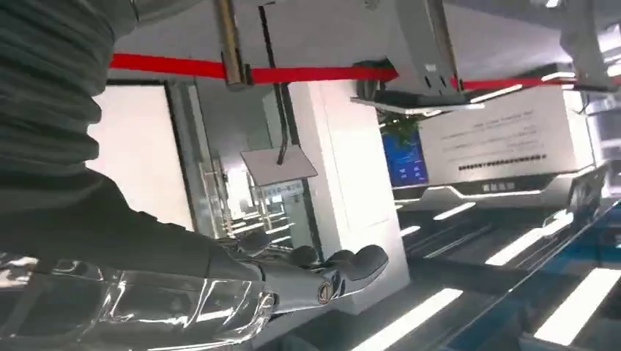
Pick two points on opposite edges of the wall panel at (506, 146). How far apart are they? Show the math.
True size ≈ 169.3 cm
Endpoints: (498, 98), (511, 175)
Size in pixels = √((511 - 498)² + (175 - 98)²) = 78 px
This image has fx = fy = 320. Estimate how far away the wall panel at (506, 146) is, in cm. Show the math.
Distance = focal length × true size / size in pixels = 320 × 169.3 / 78 = 694.6 cm
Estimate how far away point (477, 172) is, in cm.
729.3
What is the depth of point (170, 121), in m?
2.91
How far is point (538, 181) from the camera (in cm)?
638.2
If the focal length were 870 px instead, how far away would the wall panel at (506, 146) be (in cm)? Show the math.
Distance = focal length × true size / size in pixels = 870 × 169.3 / 78 = 1888.3 cm
